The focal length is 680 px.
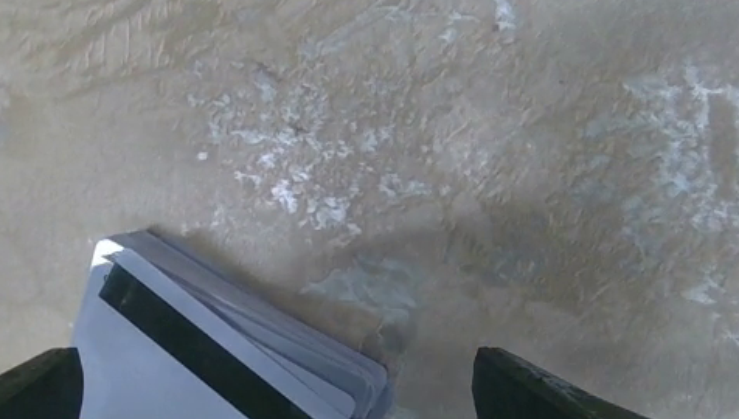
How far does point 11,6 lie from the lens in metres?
0.205

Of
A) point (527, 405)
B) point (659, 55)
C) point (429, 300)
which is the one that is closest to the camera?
point (527, 405)

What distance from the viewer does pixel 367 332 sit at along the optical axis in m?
0.187

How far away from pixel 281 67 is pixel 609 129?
0.274ft

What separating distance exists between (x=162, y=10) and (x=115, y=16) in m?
0.016

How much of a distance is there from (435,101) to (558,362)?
0.072m

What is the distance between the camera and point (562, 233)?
17.1 cm

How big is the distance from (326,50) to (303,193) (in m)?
0.039

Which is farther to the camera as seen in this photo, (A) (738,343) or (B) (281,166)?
(B) (281,166)

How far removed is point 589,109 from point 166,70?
11.4cm

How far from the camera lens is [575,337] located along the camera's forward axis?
173 millimetres

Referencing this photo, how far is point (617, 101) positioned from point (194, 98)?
0.110 metres

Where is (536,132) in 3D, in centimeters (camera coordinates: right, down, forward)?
(3.9, -1.8, 16.9)

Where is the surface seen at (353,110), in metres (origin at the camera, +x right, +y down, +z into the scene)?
(-0.005, -0.026, 0.180)

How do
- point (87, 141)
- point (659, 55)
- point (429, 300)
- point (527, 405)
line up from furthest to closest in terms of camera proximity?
point (87, 141), point (429, 300), point (659, 55), point (527, 405)

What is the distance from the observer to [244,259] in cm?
19.4

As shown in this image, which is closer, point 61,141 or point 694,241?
point 694,241

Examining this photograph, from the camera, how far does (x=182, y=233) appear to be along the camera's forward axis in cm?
19.9

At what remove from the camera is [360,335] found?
0.187 meters

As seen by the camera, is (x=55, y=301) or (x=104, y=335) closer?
(x=104, y=335)

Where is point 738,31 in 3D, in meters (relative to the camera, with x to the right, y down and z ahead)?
(0.078, -0.038, 0.156)

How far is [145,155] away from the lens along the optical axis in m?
0.199

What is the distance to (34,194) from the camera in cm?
21.2
